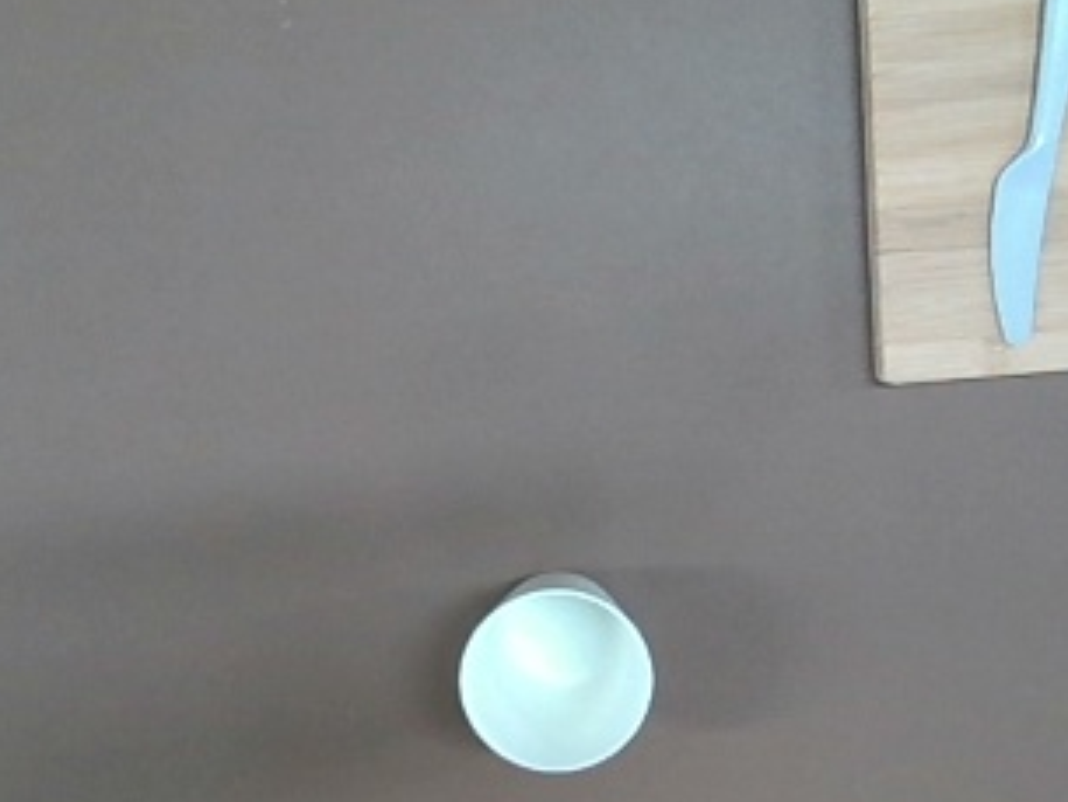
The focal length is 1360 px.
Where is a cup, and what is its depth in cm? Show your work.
Position in the image: (555, 677)
Edge pixels: (490, 745), (622, 613)
Span in pixels = sqrt((622 - 490)**2 + (745 - 613)**2) = 187 px
Physical span ~ 7.6 cm
Distance from the camera = focal length * physical span / span in pixels = 1360 * 7.6 / 187 = 55.3 cm
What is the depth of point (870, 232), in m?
0.573
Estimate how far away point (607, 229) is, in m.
0.581
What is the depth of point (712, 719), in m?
0.627
